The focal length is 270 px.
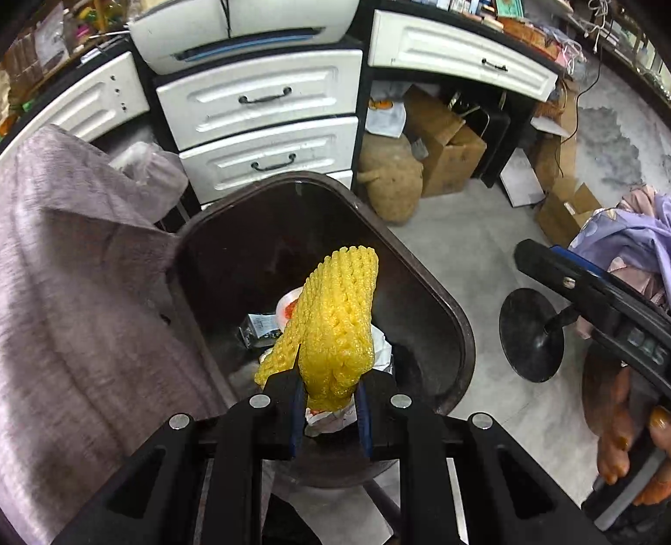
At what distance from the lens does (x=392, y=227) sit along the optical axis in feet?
3.032

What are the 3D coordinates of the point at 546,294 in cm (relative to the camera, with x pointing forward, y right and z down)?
(83.9, 86.4, 8.0)

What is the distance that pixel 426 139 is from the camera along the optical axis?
0.838m

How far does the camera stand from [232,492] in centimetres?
3.8

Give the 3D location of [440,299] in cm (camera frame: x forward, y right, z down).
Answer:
(22.7, 9.5, 2.4)

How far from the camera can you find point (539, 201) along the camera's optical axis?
109.2 centimetres

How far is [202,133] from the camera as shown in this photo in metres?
0.472

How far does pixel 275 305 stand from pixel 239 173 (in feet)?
1.171

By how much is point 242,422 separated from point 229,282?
1.000ft

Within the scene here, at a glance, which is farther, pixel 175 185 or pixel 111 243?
pixel 175 185

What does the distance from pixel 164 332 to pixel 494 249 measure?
1084 millimetres

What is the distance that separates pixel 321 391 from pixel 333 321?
0.090 ft

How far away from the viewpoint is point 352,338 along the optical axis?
3.76 inches

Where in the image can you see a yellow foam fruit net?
(337,322)

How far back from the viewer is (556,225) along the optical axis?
918 millimetres

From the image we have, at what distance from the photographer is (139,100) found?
1.070ft

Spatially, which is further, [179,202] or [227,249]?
[179,202]

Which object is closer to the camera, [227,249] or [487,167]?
[227,249]

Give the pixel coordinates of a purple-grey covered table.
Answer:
(57, 296)

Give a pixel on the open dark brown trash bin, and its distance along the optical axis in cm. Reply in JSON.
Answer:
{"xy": [455, 314], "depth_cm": 21.8}
